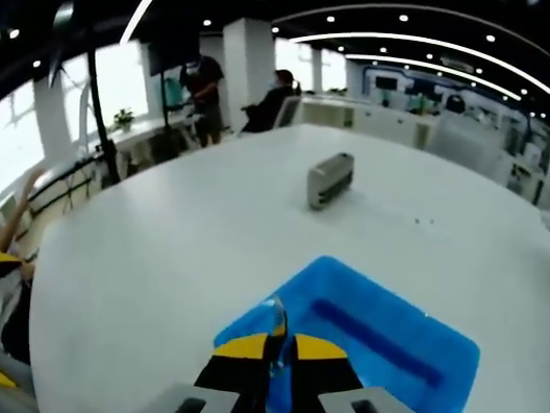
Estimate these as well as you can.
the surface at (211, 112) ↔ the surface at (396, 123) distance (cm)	197.2
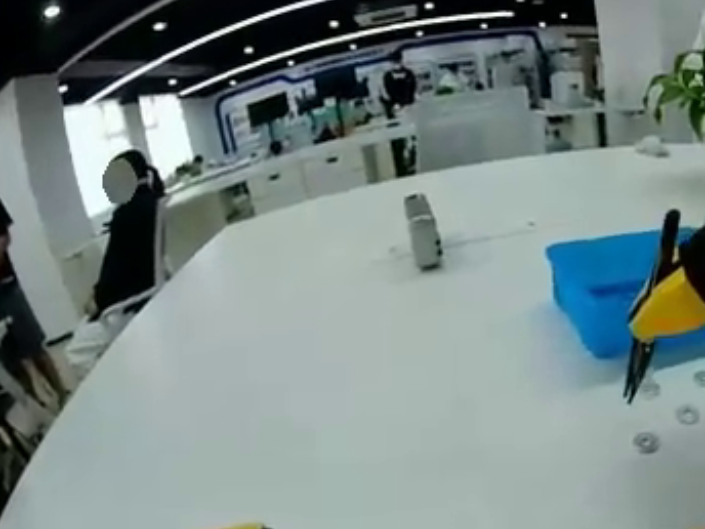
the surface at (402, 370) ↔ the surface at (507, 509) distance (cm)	16.2
